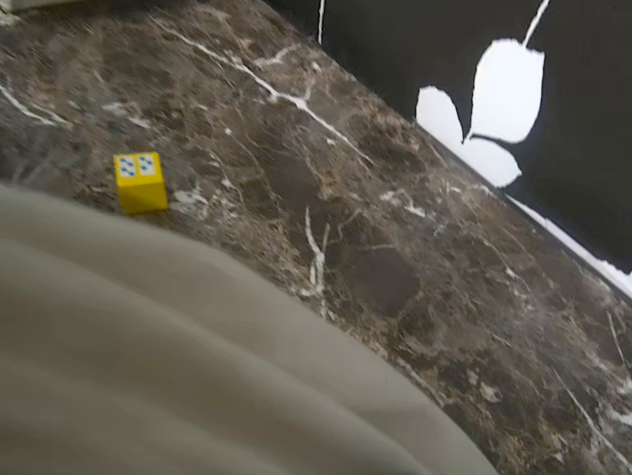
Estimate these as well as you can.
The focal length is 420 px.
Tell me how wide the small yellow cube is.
0.031 metres

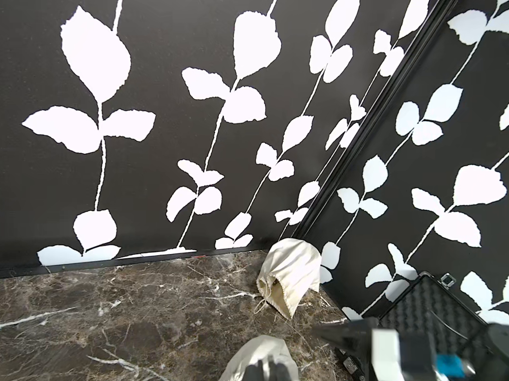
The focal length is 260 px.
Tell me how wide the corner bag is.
0.148 metres

